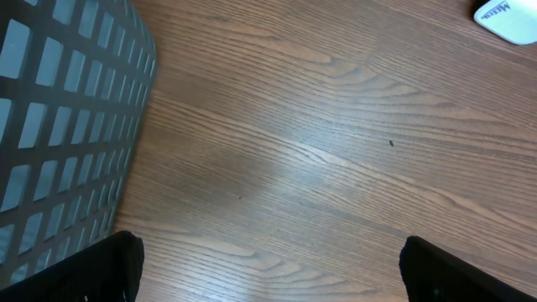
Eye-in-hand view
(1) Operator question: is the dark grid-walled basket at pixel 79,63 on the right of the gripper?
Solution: No.
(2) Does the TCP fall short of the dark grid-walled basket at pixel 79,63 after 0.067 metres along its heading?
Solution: Yes.
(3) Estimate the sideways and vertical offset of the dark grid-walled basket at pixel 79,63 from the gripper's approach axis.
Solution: 0.128 metres to the left; 0.046 metres up.
